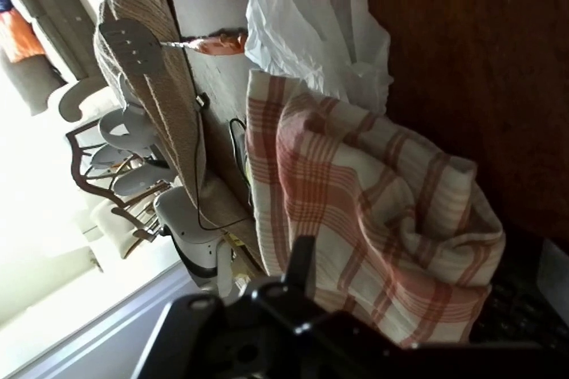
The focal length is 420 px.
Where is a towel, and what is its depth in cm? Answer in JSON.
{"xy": [357, 184], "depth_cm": 22.1}
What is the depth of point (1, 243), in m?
4.46
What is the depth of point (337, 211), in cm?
25.7
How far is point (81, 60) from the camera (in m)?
4.15
